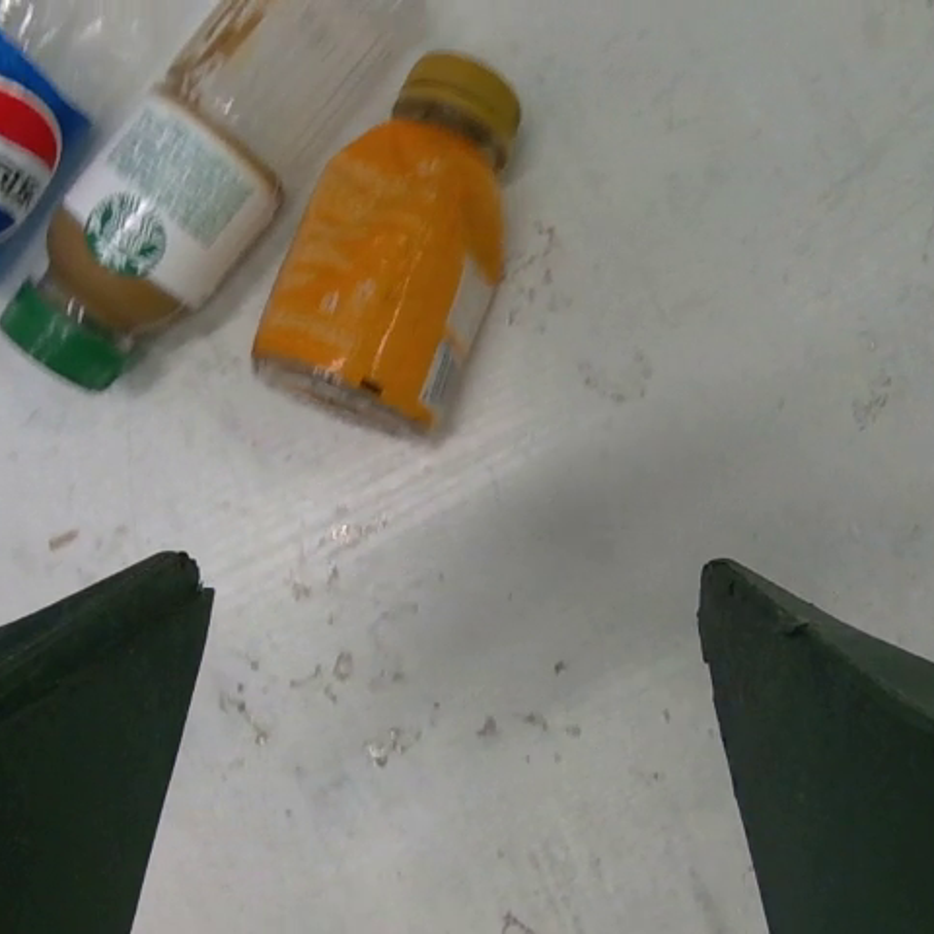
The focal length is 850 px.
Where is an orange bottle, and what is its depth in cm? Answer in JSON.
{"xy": [392, 273], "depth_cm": 24.2}
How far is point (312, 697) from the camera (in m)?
0.300
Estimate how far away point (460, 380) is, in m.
0.298
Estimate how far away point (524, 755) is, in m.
0.296
